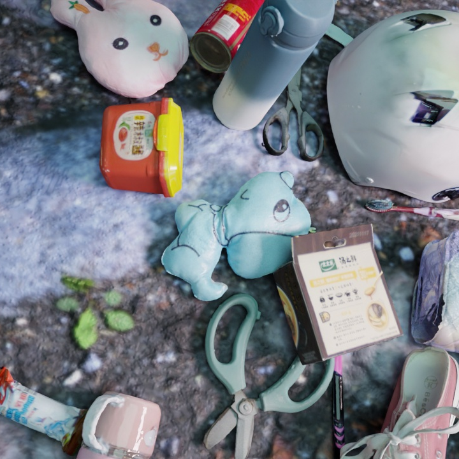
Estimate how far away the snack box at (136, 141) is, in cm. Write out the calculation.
Edge pixels: (166, 97), (166, 197)
True size ≈ 10.4 cm
Size in pixels = 197 - 97 = 100 px
Focal length ≈ 580 px
Depth = focal length * true size / size in pixels = 580 * 10.4 / 100 = 60.3 cm
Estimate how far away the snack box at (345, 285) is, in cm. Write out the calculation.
Edge pixels: (317, 231), (351, 351)
True size ≈ 13.2 cm
Size in pixels = sqrt((351 - 317)^2 + (351 - 231)^2) = 125 px
Depth = focal length * true size / size in pixels = 580 * 13.2 / 125 = 61.2 cm
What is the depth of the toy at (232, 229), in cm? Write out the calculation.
Edge pixels: (163, 266), (304, 205)
True size ≈ 16.4 cm
Size in pixels = sqrt((304 - 163)^2 + (266 - 205)^2) = 154 px
Depth = focal length * true size / size in pixels = 580 * 16.4 / 154 = 61.8 cm
